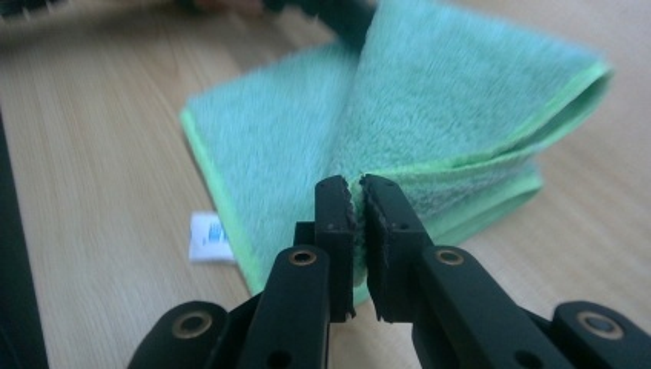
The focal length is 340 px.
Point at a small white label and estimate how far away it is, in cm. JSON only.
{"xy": [209, 240], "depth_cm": 14.8}
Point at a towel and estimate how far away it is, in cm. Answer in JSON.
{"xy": [432, 111], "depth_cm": 13.8}
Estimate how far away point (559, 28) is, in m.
0.193
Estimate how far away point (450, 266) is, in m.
0.065
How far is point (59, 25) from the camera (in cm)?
24.3
